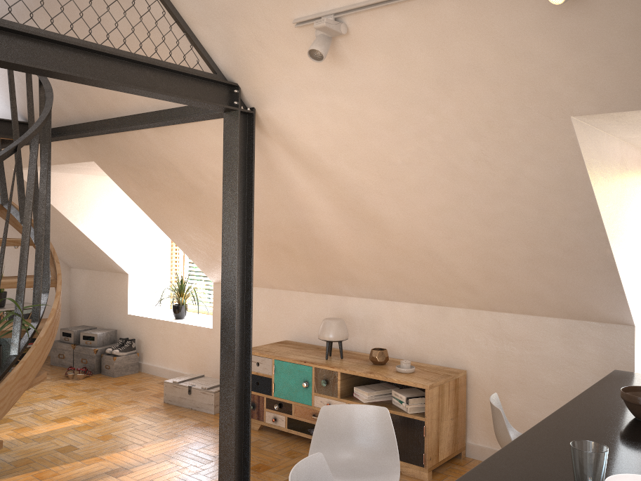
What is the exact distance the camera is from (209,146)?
429 cm

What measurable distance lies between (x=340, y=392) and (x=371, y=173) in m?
1.75

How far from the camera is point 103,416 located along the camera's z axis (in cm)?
543

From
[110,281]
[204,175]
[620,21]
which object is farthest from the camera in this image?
[110,281]

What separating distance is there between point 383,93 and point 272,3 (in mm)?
709

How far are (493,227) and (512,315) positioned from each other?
0.97 metres

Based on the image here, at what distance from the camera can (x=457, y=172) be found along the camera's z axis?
11.3 feet

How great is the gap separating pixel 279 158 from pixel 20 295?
173 cm

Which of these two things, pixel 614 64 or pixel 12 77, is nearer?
pixel 614 64

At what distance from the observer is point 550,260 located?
146 inches

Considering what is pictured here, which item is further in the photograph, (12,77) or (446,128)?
(12,77)

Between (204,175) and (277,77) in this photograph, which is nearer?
(277,77)

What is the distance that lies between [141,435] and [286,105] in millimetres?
2962

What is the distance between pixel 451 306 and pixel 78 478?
283cm

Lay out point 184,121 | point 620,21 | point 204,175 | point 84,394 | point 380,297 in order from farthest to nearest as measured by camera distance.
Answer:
point 84,394 > point 380,297 > point 204,175 > point 184,121 > point 620,21

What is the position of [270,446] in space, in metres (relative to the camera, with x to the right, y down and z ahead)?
(-0.38, 1.56, 4.77)

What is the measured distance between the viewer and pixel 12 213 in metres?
4.09

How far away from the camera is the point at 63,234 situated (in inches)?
279

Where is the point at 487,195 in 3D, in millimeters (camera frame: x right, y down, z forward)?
(938, -253, 3480)

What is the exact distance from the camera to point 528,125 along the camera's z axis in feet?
9.68

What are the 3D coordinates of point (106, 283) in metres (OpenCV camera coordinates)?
(-2.57, 0.51, 7.50)

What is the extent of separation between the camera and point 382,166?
3.67 meters

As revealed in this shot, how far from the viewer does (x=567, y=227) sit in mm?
3418
